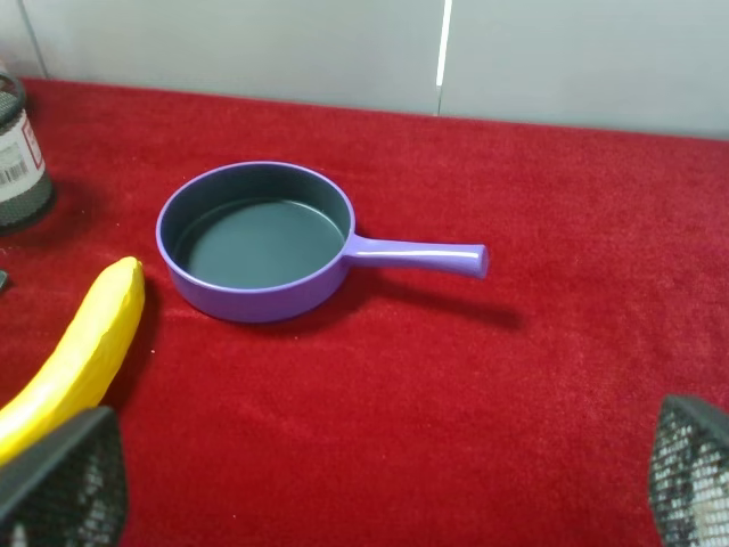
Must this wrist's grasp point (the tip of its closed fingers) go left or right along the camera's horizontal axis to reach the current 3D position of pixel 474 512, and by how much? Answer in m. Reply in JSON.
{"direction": "right", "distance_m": 0.059}

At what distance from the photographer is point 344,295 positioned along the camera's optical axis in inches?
20.23

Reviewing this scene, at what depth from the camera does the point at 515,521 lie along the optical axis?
15.66 inches

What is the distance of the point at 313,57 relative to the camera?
2.284 feet

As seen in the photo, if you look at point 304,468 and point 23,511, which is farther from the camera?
point 304,468

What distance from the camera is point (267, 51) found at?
0.698m

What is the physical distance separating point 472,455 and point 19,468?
354mm

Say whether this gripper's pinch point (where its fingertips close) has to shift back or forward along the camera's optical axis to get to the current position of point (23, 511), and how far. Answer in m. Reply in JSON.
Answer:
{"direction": "back", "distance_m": 0.022}

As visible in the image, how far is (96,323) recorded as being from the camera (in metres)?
0.445

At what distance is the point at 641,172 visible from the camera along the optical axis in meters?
0.633

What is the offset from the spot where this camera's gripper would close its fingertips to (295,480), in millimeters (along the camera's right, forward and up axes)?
(-44, 291, -91)

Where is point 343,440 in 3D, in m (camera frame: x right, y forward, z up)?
(-0.014, 0.430, -0.102)

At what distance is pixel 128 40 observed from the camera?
0.706 m

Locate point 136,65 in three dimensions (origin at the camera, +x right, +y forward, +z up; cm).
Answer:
(-23.9, 72.4, 21.7)

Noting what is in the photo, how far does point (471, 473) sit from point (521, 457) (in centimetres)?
3.4

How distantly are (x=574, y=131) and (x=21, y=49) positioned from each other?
1.867ft

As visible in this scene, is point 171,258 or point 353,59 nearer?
point 171,258

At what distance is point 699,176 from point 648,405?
10.76 inches

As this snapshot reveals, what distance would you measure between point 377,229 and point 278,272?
9.5cm

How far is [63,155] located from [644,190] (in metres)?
0.516

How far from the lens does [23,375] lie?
45.7cm

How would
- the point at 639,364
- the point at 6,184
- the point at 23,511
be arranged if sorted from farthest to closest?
the point at 6,184, the point at 639,364, the point at 23,511

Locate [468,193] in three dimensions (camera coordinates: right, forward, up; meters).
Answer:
(0.089, 0.606, 0.072)

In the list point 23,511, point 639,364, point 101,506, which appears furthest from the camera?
point 639,364

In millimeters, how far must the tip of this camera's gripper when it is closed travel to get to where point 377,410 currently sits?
330

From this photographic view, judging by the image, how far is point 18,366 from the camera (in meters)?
0.462

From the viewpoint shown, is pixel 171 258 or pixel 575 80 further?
pixel 575 80
